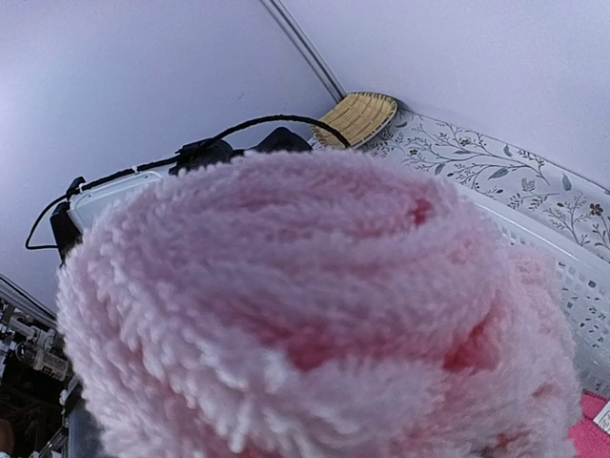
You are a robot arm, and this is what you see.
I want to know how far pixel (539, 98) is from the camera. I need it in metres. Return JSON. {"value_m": 0.297}
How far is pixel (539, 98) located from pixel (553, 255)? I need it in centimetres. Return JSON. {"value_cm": 18.4}
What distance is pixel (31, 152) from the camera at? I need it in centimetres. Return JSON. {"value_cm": 53.6}
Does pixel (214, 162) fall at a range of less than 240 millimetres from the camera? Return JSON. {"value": false}
